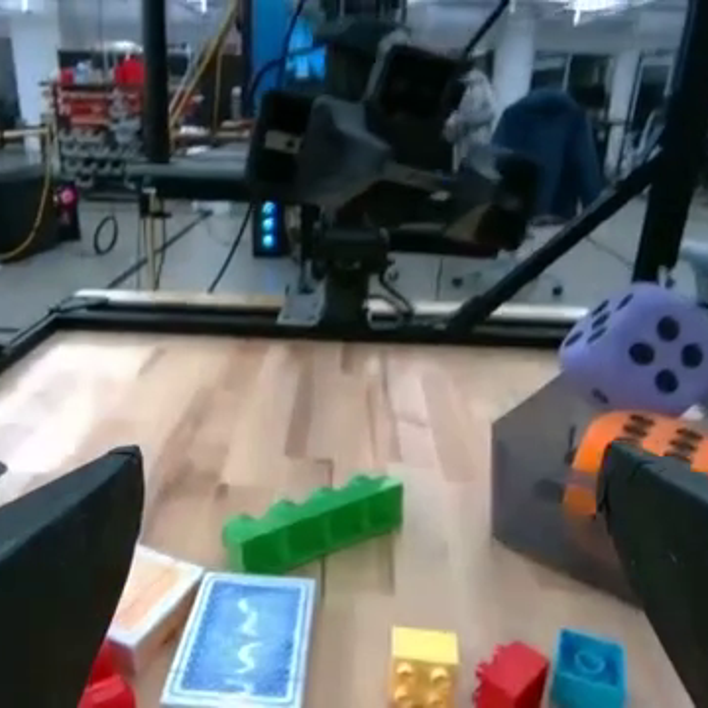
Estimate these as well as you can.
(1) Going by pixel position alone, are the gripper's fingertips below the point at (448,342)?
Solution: Yes.
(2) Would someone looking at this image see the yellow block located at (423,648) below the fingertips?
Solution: Yes.
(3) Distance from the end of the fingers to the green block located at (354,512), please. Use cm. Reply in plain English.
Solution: The green block located at (354,512) is 32.2 cm away.
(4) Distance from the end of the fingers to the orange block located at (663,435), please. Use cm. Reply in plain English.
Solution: The orange block located at (663,435) is 35.2 cm away.
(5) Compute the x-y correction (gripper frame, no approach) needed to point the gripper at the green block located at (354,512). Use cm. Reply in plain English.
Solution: To center the green block located at (354,512) on the tool axis, the gripper moves 1.3 cm right and 18.3 cm down.
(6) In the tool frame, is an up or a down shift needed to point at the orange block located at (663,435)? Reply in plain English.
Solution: For pointing at the orange block located at (663,435), the required vertical shift in the tool frame is down.
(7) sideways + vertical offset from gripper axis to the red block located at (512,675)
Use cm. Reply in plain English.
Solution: To line the gripper up with the red block located at (512,675) in its own frame, it should move 7.9 cm right and 18.2 cm down.
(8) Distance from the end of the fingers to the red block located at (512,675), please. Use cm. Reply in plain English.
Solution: The red block located at (512,675) is 23.8 cm away.
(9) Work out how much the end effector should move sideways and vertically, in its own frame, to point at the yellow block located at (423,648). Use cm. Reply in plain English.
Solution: To center the yellow block located at (423,648) on the tool axis, the gripper moves 4.0 cm right and 18.0 cm down.
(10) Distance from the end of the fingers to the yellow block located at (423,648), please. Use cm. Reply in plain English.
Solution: The yellow block located at (423,648) is 23.5 cm away.
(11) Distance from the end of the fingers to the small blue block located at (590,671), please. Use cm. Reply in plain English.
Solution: The small blue block located at (590,671) is 26.7 cm away.
